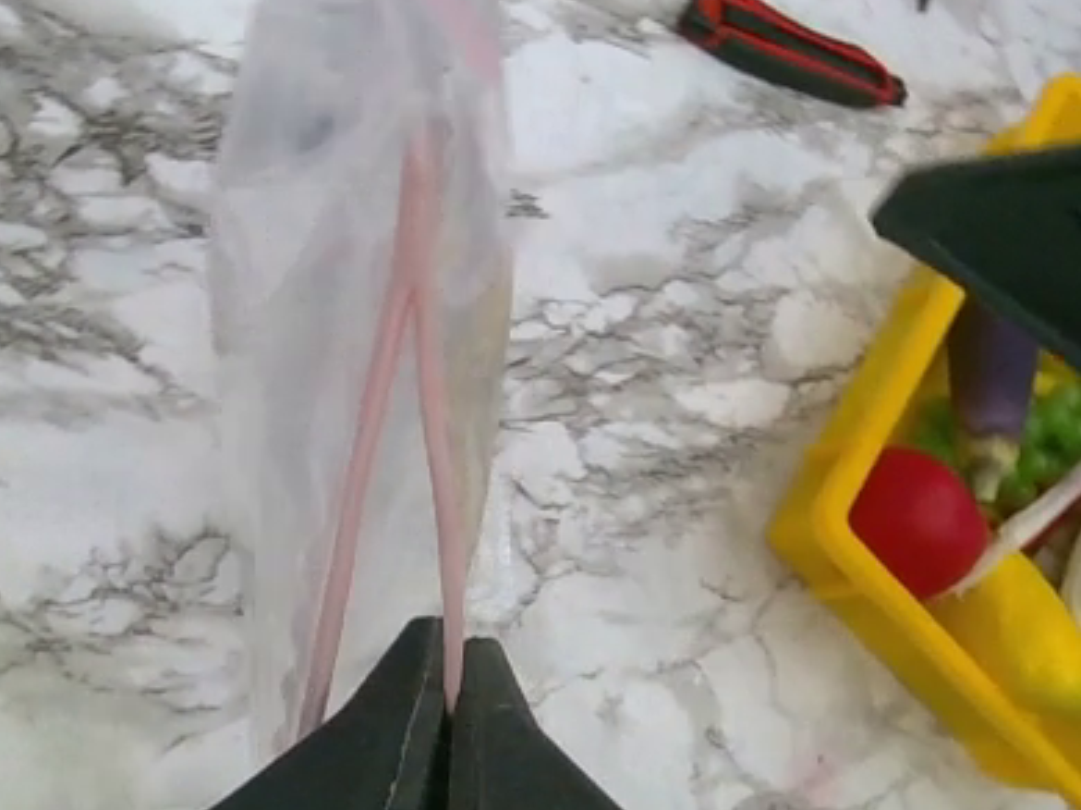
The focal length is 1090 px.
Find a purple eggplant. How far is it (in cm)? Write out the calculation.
Location: (996, 356)
Endpoints: (952, 399), (1029, 399)
Apparent size = 1029 − 952 = 77 px
Real size ≈ 3.8 cm
Distance from the camera = focal length × real size / apparent size = 1090 × 3.8 / 77 = 53.8 cm
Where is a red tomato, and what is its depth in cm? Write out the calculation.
Location: (916, 517)
Endpoints: (870, 470), (966, 566)
Apparent size = √((966 − 870)² + (566 − 470)²) = 136 px
Real size ≈ 6.4 cm
Distance from the camera = focal length × real size / apparent size = 1090 × 6.4 / 136 = 51.3 cm
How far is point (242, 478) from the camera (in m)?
0.431
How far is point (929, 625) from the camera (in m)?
0.512
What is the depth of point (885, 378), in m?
0.540
